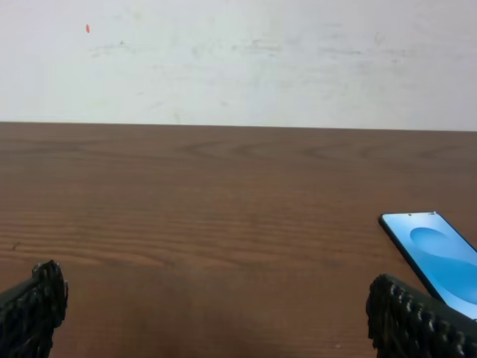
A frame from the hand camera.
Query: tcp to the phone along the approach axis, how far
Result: 15.9 cm.
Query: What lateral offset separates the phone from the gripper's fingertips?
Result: Right by 23.0 cm.
